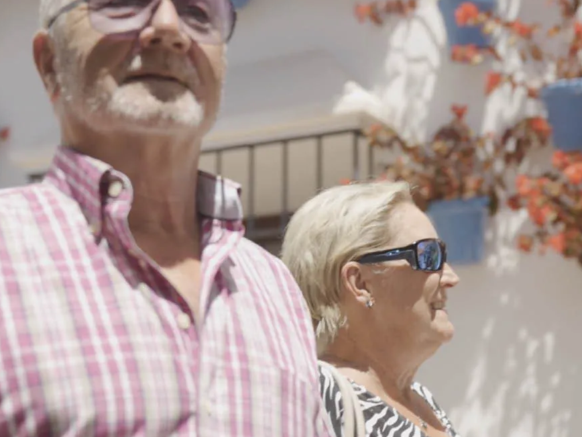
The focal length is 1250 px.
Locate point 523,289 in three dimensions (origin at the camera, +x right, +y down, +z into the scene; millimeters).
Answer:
(992, 303, 5334)

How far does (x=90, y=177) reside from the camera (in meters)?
1.55

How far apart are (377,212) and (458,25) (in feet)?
10.3

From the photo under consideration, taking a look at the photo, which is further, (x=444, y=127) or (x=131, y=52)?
(x=444, y=127)

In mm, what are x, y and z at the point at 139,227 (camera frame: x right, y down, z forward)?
(-197, 11, 1621)

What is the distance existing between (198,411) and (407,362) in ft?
3.75

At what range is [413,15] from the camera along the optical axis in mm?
5870

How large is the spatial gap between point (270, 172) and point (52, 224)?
5.02 metres

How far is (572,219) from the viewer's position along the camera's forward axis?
200 inches

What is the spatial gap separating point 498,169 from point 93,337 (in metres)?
4.25

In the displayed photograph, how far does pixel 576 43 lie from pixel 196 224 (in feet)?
12.6

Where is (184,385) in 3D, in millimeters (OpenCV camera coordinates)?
(-124, 195, 1460)

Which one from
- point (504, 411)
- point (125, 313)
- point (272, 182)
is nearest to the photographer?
point (125, 313)

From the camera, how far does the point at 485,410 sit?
209 inches

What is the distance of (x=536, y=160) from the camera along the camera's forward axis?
215 inches

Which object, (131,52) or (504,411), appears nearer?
(131,52)

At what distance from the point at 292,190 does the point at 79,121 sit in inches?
187

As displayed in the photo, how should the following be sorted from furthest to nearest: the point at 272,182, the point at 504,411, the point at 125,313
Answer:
the point at 272,182 → the point at 504,411 → the point at 125,313

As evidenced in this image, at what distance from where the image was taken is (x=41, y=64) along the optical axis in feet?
5.55

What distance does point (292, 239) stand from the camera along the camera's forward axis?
2666 millimetres

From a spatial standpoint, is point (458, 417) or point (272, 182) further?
point (272, 182)

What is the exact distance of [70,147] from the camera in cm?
164

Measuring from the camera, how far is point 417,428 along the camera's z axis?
2.43 metres
